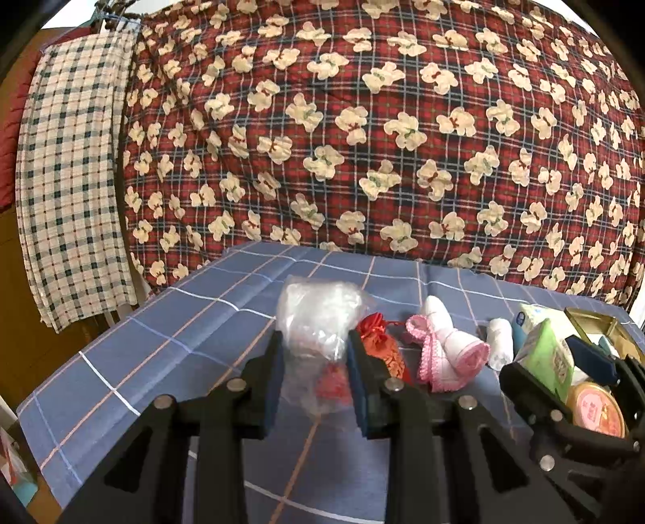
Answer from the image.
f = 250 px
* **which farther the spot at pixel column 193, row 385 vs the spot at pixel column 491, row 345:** The spot at pixel column 491, row 345
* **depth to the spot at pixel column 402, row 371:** 19.2 centimeters
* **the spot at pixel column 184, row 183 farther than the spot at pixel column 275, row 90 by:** 17.3 centimeters
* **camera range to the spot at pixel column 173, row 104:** 47.3 centimeters
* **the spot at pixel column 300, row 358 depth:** 11.2 centimeters
